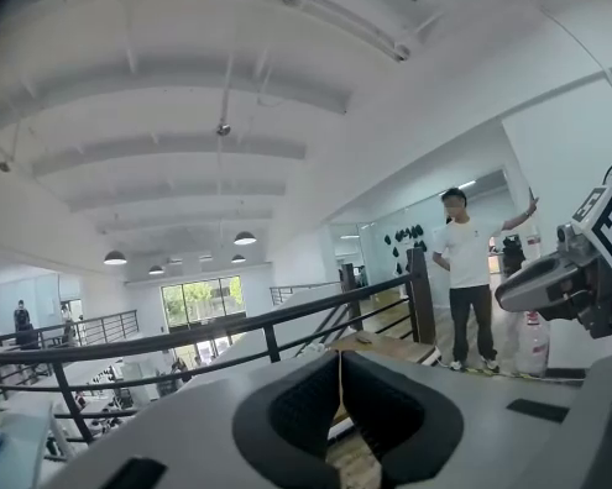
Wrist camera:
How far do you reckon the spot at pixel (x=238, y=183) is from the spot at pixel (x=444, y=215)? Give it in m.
4.887 meters
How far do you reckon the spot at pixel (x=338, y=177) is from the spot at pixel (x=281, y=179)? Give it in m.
2.370 meters
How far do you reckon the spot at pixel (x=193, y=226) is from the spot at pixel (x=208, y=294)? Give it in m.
2.439 meters
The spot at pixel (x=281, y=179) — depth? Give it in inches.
196.5 inches
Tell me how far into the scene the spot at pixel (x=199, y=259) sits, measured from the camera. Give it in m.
6.083 meters
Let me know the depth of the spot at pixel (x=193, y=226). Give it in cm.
580.3 centimeters
